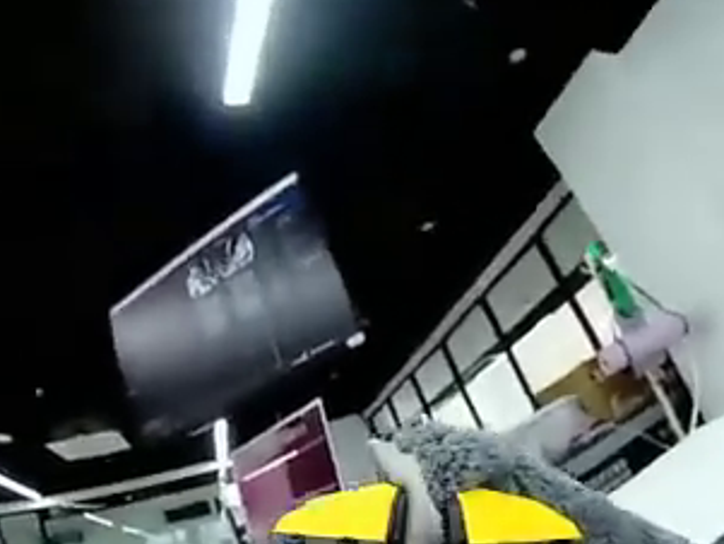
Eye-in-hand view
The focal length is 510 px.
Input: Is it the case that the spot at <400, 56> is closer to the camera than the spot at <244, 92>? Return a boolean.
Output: false
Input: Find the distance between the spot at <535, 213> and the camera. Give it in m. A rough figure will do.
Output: 4.0
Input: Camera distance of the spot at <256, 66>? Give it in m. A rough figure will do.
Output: 1.9
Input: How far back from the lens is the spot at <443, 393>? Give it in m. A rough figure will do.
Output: 5.7
